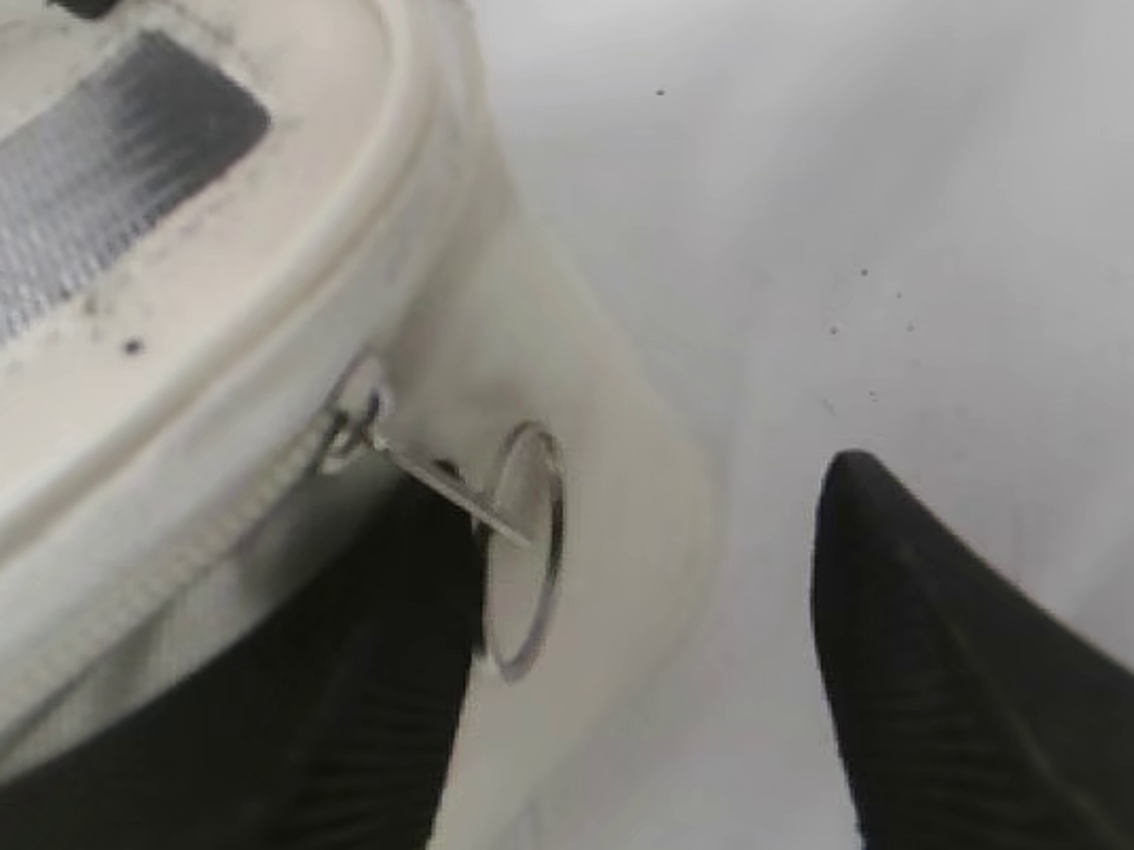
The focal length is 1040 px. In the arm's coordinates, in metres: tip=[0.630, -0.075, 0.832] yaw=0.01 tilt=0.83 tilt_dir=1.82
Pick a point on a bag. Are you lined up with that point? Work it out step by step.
Bag: at (280, 324)
Where the gripper would land, going straight down: (753, 621)
Error right in the image ≈ -0.015 m
Error up in the image ≈ 0.009 m
Image right, in the arm's axes = (cos(yaw), sin(yaw)) = (cos(0.01), sin(0.01)) = (1.000, 0.010)
Image up, in the arm's axes = (-sin(yaw), cos(yaw)) = (-0.010, 1.000)
Move = error right · image right + error up · image up = -0.015 · (1.000, 0.010) + 0.009 · (-0.010, 1.000) = (-0.015, 0.009) m
Target = tip + move = (0.630, -0.075) + (-0.015, 0.009) = (0.615, -0.066) m
Length of the move = √((-0.015)² + 0.009²) = 0.017 m
Lined up (within 0.02 m)? 0.017 < 0.02, so yes
